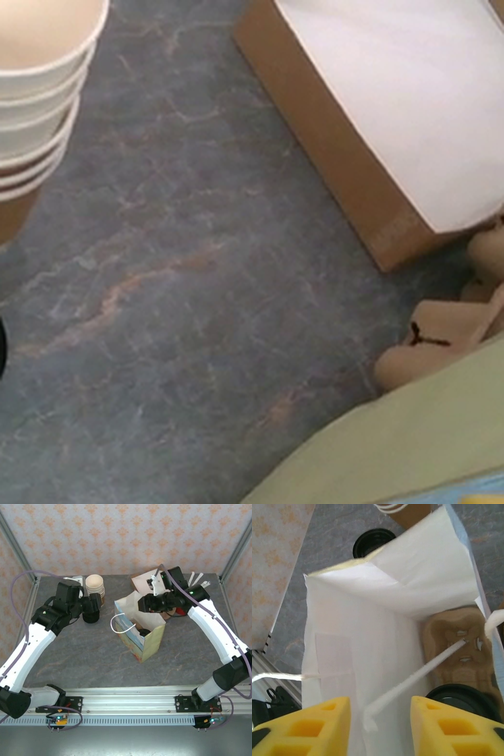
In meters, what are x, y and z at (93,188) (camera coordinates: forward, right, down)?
(0.453, -0.096, -0.039)

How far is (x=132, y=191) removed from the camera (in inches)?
18.20

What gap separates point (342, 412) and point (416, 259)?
126mm

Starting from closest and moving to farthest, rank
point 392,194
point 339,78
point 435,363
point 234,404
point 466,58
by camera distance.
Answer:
1. point 435,363
2. point 234,404
3. point 392,194
4. point 339,78
5. point 466,58

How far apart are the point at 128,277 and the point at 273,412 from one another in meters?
0.11

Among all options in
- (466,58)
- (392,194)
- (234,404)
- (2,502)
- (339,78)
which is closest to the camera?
(2,502)

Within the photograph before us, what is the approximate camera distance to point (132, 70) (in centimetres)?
50.3

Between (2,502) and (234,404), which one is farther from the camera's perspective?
(234,404)

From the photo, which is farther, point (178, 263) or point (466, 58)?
point (466, 58)

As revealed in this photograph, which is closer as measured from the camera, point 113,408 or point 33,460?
point 33,460

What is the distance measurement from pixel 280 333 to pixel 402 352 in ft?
0.25

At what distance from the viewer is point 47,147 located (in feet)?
1.04

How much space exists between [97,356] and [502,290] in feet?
0.74

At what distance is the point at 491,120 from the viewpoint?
0.56 m

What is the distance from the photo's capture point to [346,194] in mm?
503

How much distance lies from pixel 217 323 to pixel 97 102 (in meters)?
0.16

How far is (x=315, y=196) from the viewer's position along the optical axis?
51.2 centimetres

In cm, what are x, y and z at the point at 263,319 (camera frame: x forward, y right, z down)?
(45.7, 0.6, 4.0)

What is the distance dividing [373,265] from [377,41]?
0.16 meters

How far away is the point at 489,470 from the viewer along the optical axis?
18.5 cm

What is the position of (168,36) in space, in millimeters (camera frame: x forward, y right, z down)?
(528, -59, -151)

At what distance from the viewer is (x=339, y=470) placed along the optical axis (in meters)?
0.29

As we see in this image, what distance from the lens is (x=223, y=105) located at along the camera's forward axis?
0.52m
